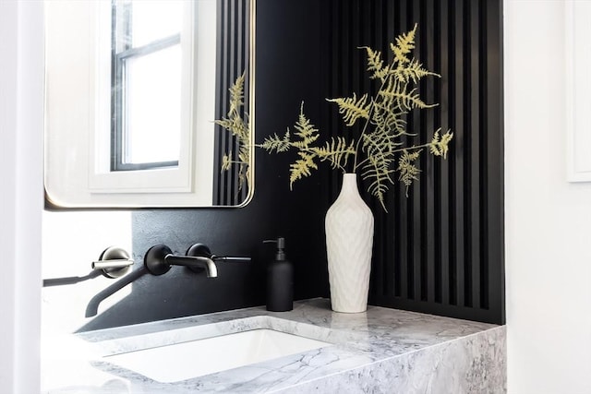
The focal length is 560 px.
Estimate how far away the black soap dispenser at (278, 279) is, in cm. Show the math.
Edges: (277, 237), (281, 311)
Actual size ≈ 19.4 cm
Size in pixels = √((281 - 277)² + (311 - 237)²) = 74 px
Depth = focal length · actual size / size in pixels = 560 · 19.4 / 74 = 146.8 cm
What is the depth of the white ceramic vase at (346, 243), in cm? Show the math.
Edges: (348, 173), (348, 313)
Actual size ≈ 36.7 cm
Size in pixels = 313 - 173 = 140 px
Depth = focal length · actual size / size in pixels = 560 · 36.7 / 140 = 146.8 cm
